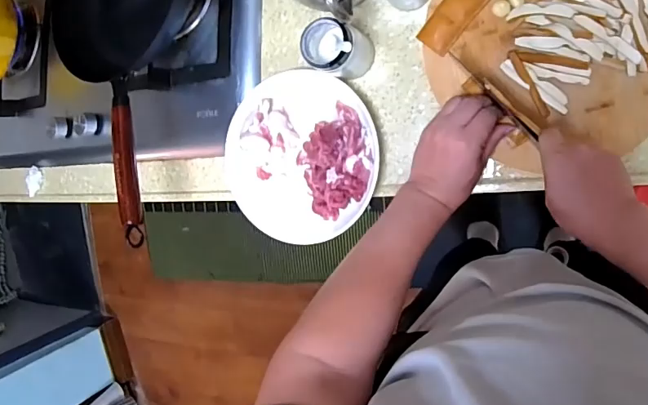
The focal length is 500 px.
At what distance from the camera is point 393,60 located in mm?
638

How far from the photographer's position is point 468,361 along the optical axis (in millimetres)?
345

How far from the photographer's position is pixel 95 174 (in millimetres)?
875

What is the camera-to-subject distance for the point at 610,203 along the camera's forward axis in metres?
0.412

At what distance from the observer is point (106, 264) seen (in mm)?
2012

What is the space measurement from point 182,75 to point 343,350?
518mm

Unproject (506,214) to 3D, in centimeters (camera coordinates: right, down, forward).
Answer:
(51.2, 3.7, 135.2)

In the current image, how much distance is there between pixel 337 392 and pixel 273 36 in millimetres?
498

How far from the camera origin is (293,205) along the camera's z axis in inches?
27.07

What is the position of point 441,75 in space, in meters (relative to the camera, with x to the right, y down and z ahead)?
(0.143, -0.158, 0.599)

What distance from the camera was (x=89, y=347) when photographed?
1.789m

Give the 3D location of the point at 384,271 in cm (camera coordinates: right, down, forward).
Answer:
(5.8, 6.7, 48.7)

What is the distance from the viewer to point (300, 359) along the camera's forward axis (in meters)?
0.413

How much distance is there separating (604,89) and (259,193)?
471 mm

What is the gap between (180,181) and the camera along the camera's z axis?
78.6 cm
